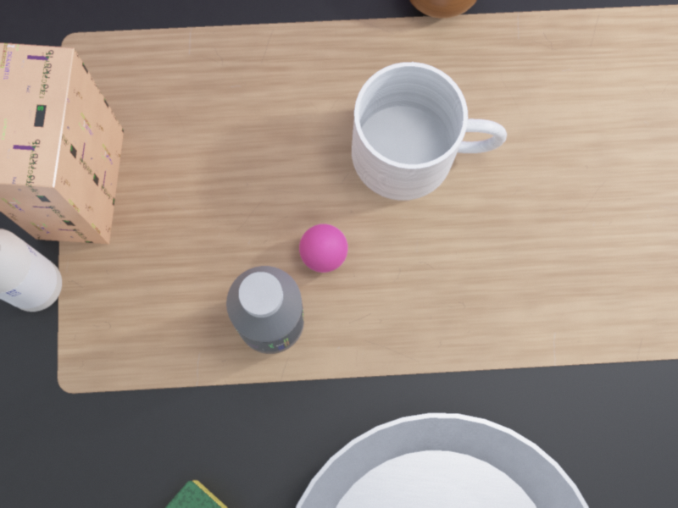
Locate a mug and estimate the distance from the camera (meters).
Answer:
(413, 130), 0.788 meters

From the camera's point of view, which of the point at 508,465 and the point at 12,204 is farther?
the point at 508,465

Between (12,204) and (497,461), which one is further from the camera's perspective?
(497,461)

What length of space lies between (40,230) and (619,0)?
1.776 ft

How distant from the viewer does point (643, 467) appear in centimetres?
73.1

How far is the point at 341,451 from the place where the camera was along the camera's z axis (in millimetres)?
687

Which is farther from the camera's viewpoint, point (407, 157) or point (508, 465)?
point (407, 157)

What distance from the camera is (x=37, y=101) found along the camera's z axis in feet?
2.043

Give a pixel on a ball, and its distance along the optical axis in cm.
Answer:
[323,248], 72.7 cm

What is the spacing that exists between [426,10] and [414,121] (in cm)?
9.4

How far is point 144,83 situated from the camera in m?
0.798

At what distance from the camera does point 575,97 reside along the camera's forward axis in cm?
80.1

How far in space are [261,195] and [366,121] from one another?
11.1 centimetres

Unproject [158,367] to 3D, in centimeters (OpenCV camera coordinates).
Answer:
(-14.6, 9.2, 74.3)

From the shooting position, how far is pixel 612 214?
77.7 centimetres

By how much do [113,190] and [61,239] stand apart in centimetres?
5.8

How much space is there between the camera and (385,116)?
2.593 ft

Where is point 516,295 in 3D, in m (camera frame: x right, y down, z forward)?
(0.147, 0.035, 0.760)

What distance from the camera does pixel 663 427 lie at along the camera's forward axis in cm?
73.9
